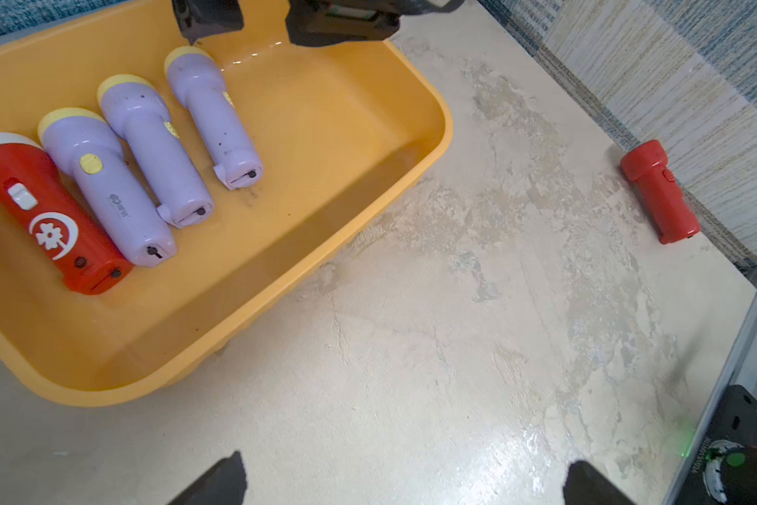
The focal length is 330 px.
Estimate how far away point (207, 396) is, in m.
0.253
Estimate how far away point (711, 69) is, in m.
0.398
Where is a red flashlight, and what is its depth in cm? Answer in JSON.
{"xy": [643, 165], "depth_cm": 40.8}
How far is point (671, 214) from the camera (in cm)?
40.0
